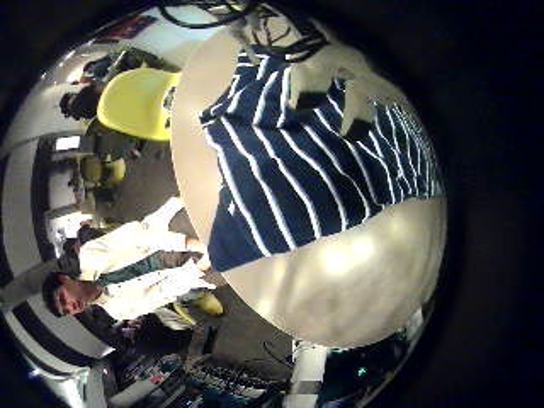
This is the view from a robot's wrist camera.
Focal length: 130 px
> By how much does the camera's distance to point (189, 250) exceed its distance to point (192, 169)? In cm, please. A rough figure will do.
36 cm
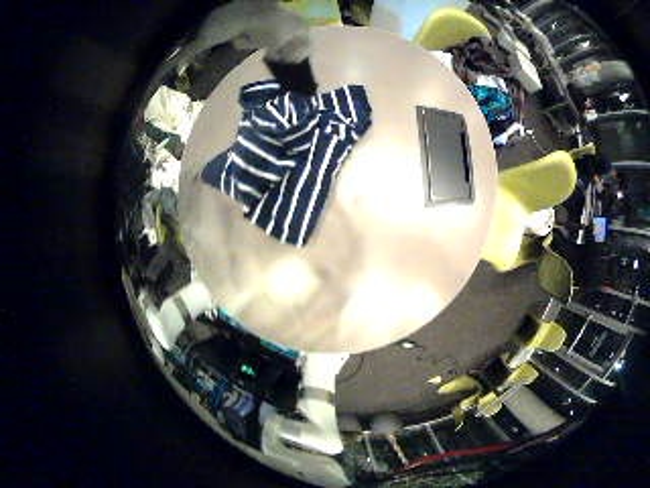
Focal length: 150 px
> By how much does the camera's distance to point (504, 218) exceed its distance to point (407, 116)? In cm, please. A rough figure will do.
44 cm
